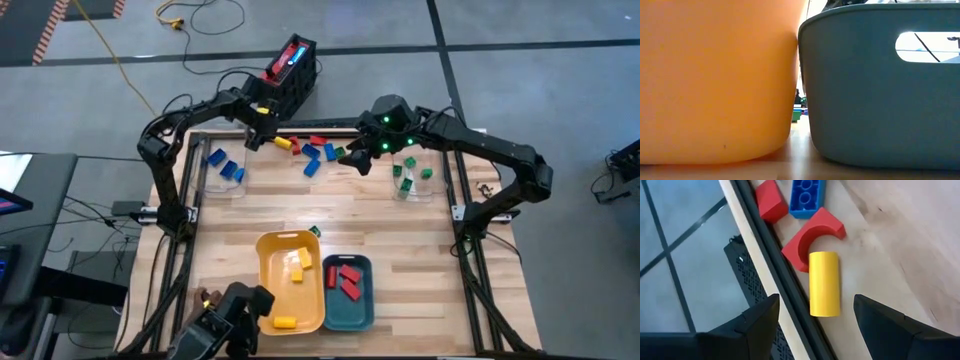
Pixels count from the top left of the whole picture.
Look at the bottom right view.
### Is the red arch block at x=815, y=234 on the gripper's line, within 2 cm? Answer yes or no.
no

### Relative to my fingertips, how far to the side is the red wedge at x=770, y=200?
left 4.6 cm

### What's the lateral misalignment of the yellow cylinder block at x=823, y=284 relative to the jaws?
right 1.0 cm

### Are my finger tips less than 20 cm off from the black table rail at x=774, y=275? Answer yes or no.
yes

